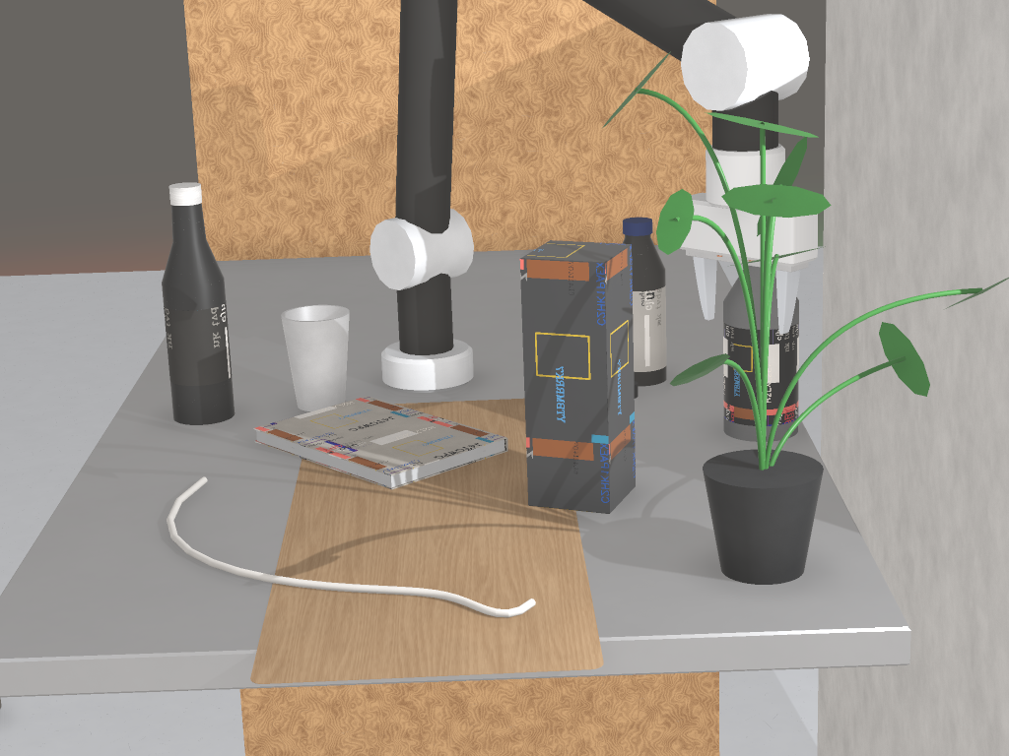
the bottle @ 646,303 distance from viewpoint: 6.2 feet
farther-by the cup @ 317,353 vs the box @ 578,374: 1.0 feet
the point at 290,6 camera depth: 8.1 feet
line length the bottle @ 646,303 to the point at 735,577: 1.7 feet
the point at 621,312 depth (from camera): 5.1 feet
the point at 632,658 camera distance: 4.4 feet
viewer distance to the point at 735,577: 4.7 feet
